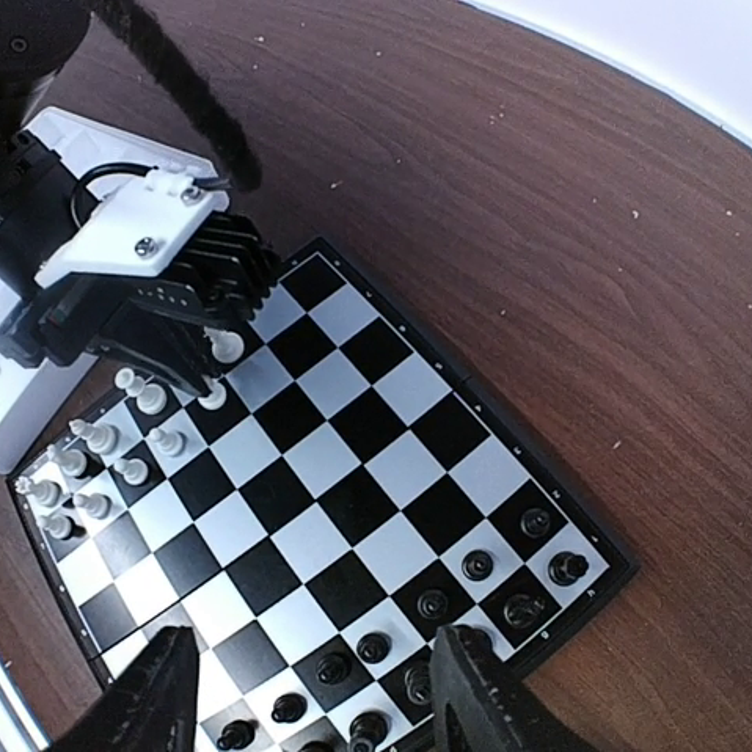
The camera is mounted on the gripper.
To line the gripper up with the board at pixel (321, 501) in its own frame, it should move 0.6 cm to the right and 8.7 cm down.
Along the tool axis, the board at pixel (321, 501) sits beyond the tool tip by 16.3 cm.
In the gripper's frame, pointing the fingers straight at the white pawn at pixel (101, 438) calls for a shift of 13.1 cm to the left and 7.9 cm down.
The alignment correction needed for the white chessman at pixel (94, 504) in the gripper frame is 12.9 cm to the left and 10.5 cm down.
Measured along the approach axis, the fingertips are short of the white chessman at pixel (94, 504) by 17.6 cm.
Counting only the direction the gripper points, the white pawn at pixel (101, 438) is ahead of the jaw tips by 21.0 cm.
